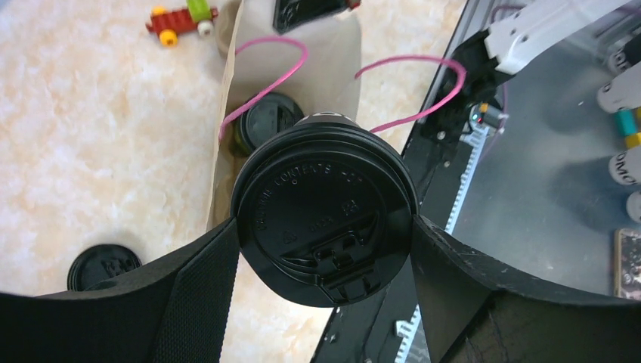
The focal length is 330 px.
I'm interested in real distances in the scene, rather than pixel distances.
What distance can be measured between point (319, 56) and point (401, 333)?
1.382ft

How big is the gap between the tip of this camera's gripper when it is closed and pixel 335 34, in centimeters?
23.8

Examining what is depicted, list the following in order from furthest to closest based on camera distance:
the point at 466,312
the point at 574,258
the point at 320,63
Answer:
the point at 574,258, the point at 320,63, the point at 466,312

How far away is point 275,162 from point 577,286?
0.67 metres

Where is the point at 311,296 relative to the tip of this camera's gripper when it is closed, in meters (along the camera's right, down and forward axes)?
(-0.007, 0.034, 0.003)

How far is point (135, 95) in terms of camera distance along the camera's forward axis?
21.07 inches

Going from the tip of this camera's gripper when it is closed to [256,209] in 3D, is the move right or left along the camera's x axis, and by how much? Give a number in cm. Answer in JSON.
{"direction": "left", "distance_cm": 3.0}

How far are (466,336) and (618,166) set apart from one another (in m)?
0.73

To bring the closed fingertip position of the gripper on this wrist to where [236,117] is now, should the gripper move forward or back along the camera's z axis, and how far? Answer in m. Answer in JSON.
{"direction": "forward", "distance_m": 0.260}

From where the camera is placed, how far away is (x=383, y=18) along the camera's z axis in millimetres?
638

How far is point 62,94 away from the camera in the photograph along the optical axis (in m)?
0.52

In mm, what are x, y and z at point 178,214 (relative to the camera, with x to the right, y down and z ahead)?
(-229, 51, 504)

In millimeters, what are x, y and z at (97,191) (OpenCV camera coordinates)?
(-350, 15, 495)

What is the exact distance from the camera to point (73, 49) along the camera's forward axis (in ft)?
1.76

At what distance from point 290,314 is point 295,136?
1.392ft

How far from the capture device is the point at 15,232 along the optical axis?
0.47 meters

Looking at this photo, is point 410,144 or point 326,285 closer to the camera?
point 326,285

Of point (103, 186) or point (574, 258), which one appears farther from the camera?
point (574, 258)

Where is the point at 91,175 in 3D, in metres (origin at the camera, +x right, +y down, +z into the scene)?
(-0.361, -0.010, 0.499)

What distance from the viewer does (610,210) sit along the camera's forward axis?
0.61 m

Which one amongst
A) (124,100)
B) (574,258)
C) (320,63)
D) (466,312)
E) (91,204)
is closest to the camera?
(466,312)

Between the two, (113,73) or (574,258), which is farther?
(574,258)

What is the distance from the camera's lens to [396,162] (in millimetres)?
139

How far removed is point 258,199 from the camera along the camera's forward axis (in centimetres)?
13.9

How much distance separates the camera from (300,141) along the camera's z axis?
137 mm

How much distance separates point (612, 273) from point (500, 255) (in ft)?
0.73

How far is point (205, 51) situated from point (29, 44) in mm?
278
